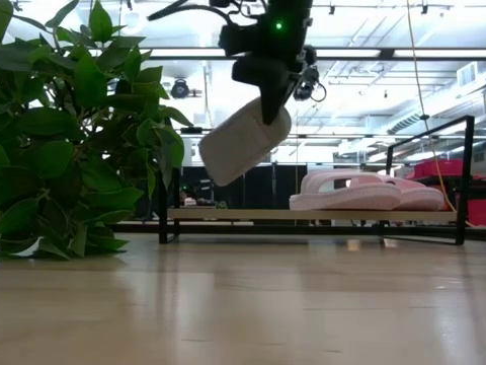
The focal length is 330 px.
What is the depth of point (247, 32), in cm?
43.2
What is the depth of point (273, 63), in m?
0.380
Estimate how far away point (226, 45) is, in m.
0.437
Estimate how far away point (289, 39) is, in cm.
41.4
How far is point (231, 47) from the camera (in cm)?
43.5
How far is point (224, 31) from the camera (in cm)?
43.1
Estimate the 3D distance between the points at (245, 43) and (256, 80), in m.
0.088
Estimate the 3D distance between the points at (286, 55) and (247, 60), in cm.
6.9
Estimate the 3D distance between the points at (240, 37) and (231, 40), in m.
0.012
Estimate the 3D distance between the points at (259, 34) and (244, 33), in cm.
2.0
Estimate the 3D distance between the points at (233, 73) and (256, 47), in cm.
6.6
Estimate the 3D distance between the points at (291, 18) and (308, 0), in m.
0.028
